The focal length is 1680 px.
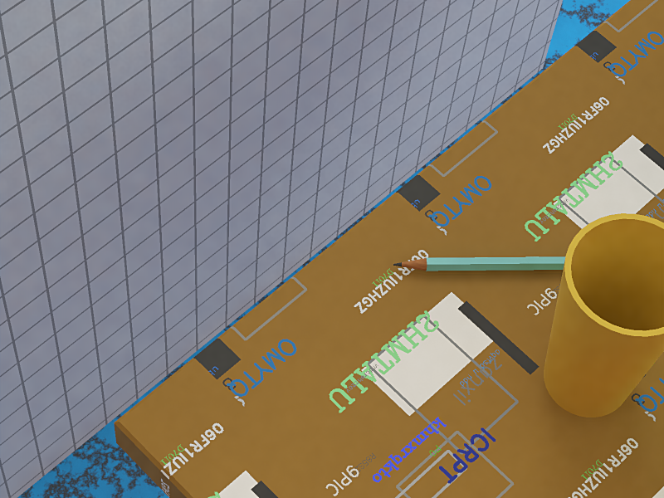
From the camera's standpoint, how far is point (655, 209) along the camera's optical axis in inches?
37.00

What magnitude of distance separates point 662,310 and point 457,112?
1.050m

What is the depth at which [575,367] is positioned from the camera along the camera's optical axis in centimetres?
82.6

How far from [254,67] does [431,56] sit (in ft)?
1.073

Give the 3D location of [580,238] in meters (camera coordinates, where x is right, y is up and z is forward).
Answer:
(0.117, 0.005, 0.794)

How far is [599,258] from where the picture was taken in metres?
0.827

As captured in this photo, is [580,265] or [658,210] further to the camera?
[658,210]

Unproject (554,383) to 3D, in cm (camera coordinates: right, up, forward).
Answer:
(11.4, -6.9, 86.3)

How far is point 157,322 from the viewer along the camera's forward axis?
5.364ft

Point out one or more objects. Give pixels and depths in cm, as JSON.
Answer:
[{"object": "cup", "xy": [618, 295], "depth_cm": 85.3}]

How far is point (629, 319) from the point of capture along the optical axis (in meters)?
0.863

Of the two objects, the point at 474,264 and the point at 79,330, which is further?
the point at 79,330

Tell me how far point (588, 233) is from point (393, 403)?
0.145 metres

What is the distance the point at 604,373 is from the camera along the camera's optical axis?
2.680 feet

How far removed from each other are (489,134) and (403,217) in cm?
7.6

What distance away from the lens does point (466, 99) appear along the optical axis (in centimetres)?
185.5

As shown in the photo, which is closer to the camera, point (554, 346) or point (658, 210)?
point (554, 346)

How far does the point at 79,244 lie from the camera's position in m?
1.394
